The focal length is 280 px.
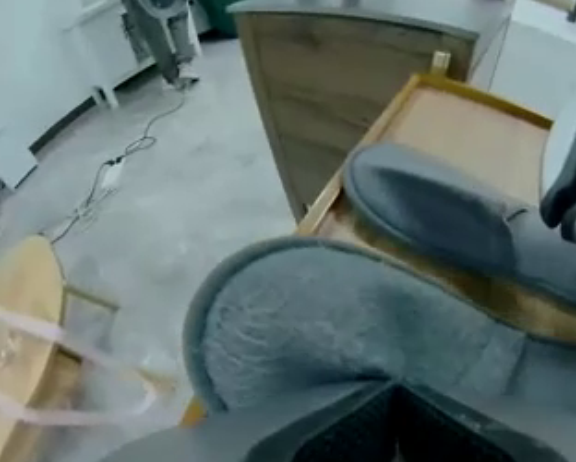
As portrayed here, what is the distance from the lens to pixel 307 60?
1.607ft

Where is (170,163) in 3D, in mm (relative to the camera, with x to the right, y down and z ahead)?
(-632, -351, 1537)

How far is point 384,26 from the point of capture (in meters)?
0.349

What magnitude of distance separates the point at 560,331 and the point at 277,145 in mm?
722

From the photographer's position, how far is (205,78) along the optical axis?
216.1cm

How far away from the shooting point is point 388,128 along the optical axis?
0.946 ft

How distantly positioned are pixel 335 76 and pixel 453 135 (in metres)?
0.291

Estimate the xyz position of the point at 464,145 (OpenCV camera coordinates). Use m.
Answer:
(0.189, -0.101, 0.261)

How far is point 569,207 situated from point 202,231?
1209 mm

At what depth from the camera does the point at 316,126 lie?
60.8 cm

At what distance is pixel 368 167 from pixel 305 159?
519mm

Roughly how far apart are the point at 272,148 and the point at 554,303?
0.729m

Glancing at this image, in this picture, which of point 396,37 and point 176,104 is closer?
point 396,37

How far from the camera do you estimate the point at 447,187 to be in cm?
17.7

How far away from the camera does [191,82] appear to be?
7.114 feet

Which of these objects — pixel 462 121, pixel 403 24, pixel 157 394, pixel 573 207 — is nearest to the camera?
pixel 573 207

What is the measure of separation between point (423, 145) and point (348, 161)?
0.338 feet

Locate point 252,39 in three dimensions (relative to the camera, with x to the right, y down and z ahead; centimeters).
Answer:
(-9.4, -38.1, 53.2)

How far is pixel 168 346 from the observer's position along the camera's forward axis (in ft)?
3.069

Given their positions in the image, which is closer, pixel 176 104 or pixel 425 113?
pixel 425 113

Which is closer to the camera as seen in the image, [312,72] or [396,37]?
[396,37]

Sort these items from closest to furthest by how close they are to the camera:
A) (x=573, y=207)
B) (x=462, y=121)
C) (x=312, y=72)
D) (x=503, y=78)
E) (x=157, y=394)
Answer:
(x=573, y=207) < (x=462, y=121) < (x=312, y=72) < (x=157, y=394) < (x=503, y=78)

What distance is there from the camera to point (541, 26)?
0.878m
